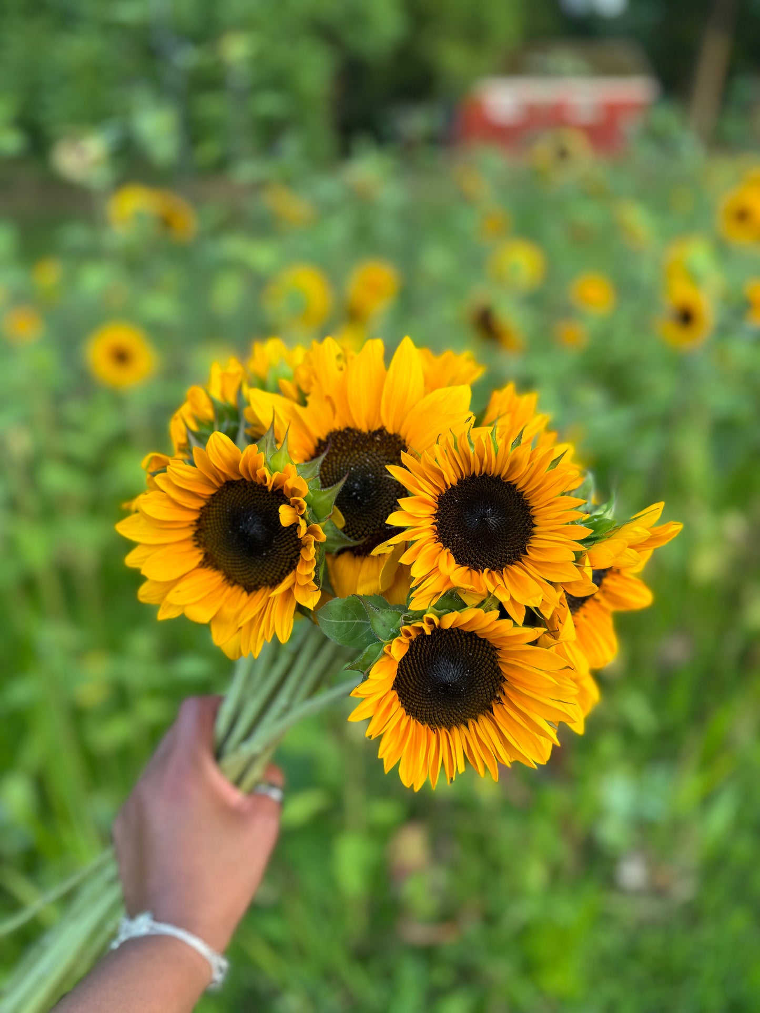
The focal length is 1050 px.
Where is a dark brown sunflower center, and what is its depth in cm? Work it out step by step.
Location: (363, 481)
Edge pixels: (356, 430), (372, 549)
Apparent size = √((372 − 356)² + (549 − 430)²) = 120 px
Real size ≈ 6.3 cm
Distance = focal length × real size / apparent size = 1050 × 6.3 / 120 = 55.1 cm
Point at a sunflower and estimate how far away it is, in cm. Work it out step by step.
Location: (362, 441)
Edge pixels: (360, 593), (368, 341)
Apparent size = √((368 − 360)² + (593 − 341)²) = 252 px
Real size ≈ 13.3 cm
Distance = focal length × real size / apparent size = 1050 × 13.3 / 252 = 55.4 cm
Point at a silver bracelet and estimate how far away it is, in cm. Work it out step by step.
Location: (176, 933)
Edge pixels: (122, 919), (228, 969)
Apparent size = √((228 − 122)² + (969 − 919)²) = 117 px
Real size ≈ 6.7 cm
Distance = focal length × real size / apparent size = 1050 × 6.7 / 117 = 60.1 cm
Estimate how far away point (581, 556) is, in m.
0.51
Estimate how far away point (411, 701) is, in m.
0.52
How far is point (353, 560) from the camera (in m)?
0.54
